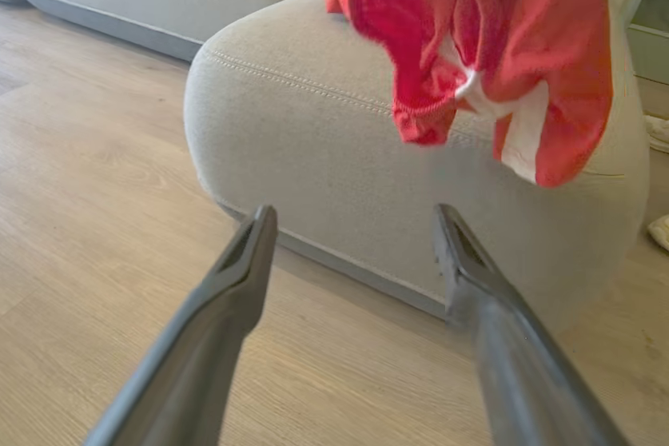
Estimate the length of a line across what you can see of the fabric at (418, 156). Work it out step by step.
Real size ≈ 53.6 cm
Endpoints: (186, 128), (647, 184)
Size in pixels = √((647 - 186)² + (184 - 128)²) = 464 px
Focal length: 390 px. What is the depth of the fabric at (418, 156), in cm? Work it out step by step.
Distance = focal length · real size / size in pixels = 390 · 53.6 / 464 = 45.1 cm
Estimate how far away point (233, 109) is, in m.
0.469
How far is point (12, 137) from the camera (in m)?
0.797
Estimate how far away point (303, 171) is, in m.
0.469
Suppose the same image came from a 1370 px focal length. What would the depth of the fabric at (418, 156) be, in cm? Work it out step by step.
Distance = focal length · real size / size in pixels = 1370 · 53.6 / 464 = 158.3 cm
